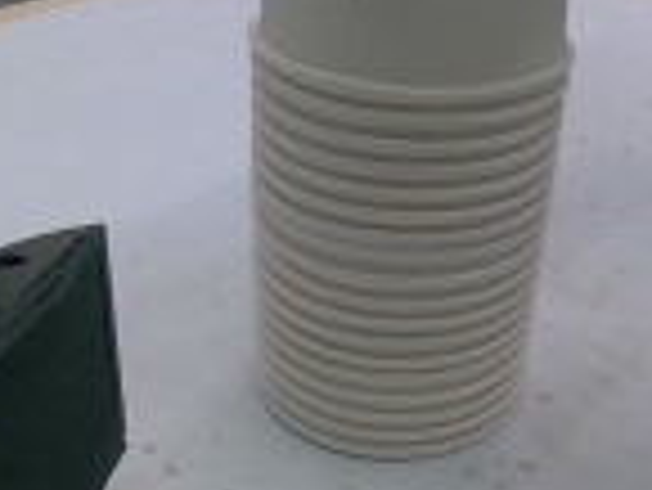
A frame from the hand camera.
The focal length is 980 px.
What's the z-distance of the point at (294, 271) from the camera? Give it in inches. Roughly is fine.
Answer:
9 in.
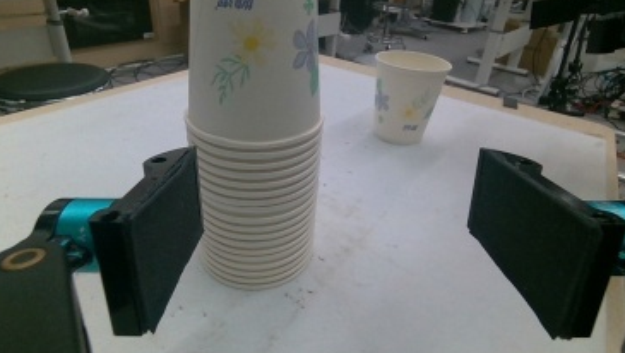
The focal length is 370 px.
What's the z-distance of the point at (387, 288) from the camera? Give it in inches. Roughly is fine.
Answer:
9 in.
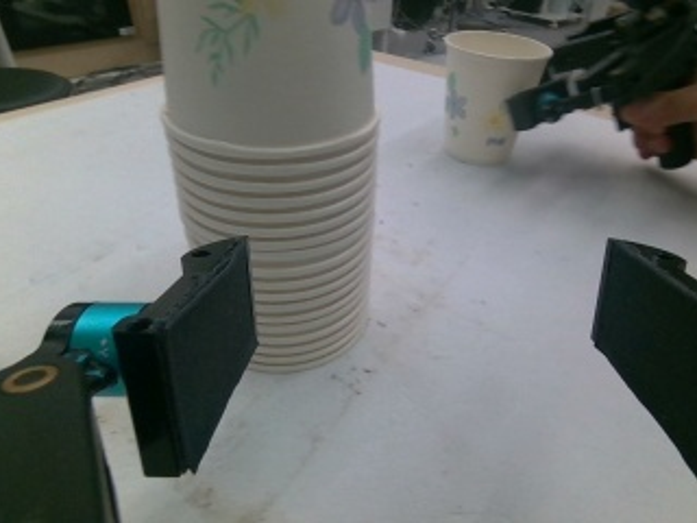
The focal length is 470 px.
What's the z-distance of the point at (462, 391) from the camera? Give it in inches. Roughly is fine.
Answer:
7 in.
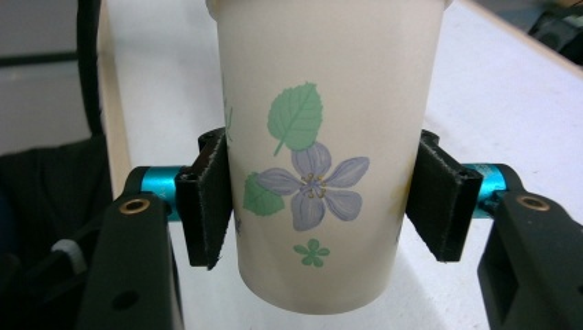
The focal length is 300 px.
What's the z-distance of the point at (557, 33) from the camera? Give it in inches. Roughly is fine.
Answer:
47 in.
